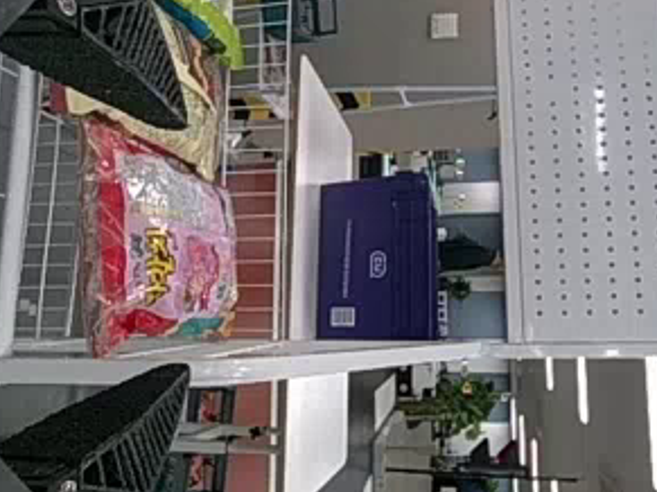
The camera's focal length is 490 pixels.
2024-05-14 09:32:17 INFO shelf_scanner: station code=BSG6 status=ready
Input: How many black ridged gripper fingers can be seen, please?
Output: Two gripper fingers
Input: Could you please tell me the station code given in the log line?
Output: The station code is BSG6.
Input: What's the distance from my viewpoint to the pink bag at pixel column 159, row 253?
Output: 0.403 metres.
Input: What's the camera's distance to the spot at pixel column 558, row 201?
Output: 0.491 metres.
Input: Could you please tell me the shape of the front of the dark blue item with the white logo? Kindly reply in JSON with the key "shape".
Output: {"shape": "rectangular"}
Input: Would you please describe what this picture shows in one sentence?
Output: The picture, which appears turned on its side, shows a pink and red snack package in a white wire rack and a dark blue box on a white shelf, with black gripper fingers at the edge and a room in the background.
